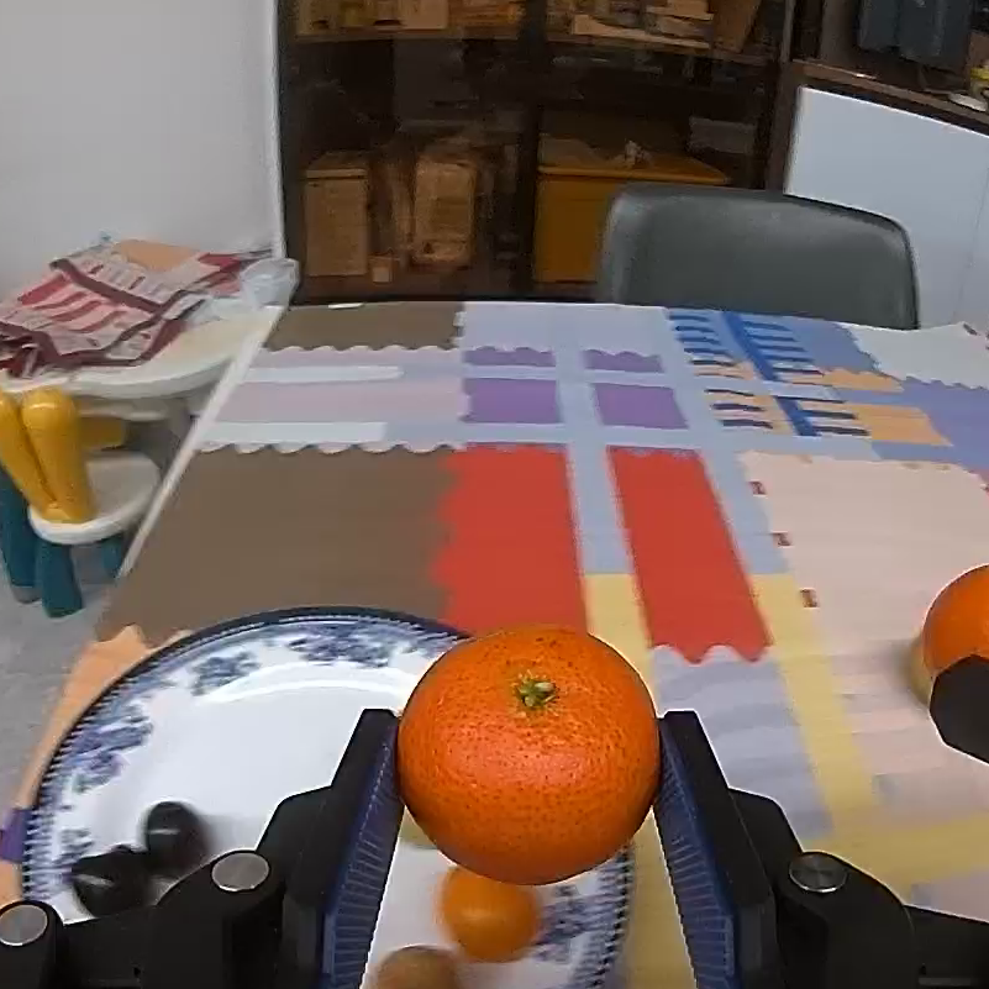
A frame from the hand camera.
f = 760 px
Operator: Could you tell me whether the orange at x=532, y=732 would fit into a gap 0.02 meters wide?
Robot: No
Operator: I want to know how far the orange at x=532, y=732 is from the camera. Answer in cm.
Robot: 9.8
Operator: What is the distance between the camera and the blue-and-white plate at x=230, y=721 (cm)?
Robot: 28.3
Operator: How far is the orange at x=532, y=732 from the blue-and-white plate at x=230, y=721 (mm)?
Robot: 226
